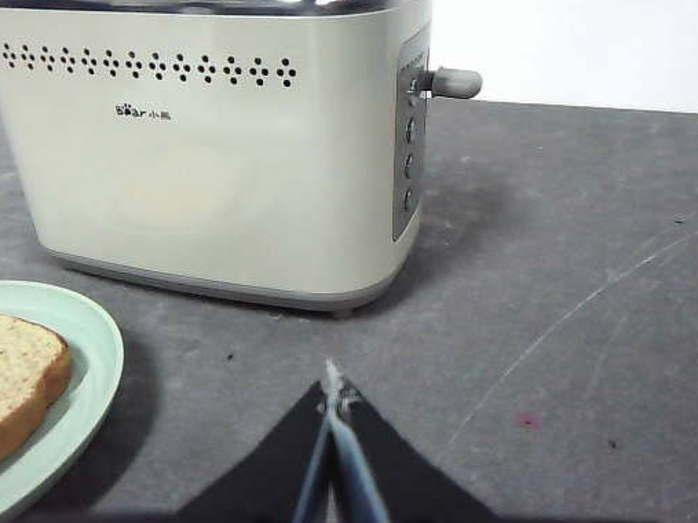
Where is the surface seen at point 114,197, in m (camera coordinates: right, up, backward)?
(-0.134, 0.037, -0.354)

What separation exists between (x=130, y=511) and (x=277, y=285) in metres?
0.142

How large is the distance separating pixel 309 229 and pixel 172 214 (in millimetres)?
80

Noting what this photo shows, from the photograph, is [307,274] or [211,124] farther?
[307,274]

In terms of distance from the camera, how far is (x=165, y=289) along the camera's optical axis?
39.7cm

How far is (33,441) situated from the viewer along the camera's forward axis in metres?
0.282

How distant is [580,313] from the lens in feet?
1.217

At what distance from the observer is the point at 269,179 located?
31.7 cm

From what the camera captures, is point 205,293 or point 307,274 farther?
point 205,293

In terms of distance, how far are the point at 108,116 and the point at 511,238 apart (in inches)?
11.01

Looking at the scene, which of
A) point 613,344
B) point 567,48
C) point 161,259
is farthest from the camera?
point 567,48

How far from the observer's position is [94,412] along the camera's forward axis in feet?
0.941

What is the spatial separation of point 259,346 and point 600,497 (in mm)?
185

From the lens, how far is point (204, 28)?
0.286 metres

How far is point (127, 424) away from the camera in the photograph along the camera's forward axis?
0.969 ft

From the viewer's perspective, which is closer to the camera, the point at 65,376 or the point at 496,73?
the point at 65,376

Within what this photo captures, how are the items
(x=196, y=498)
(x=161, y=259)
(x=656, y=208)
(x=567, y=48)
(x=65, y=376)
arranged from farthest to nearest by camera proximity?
(x=567, y=48), (x=656, y=208), (x=161, y=259), (x=65, y=376), (x=196, y=498)

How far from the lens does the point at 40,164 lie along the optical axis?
0.360m

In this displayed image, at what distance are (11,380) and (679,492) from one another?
0.301 m

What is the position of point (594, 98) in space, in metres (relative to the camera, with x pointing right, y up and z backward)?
(0.269, 0.179, -0.697)

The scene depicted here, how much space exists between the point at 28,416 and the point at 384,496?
25.0 centimetres

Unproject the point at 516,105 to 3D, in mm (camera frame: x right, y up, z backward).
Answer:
(190, 177, -715)

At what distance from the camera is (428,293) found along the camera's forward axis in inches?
15.34
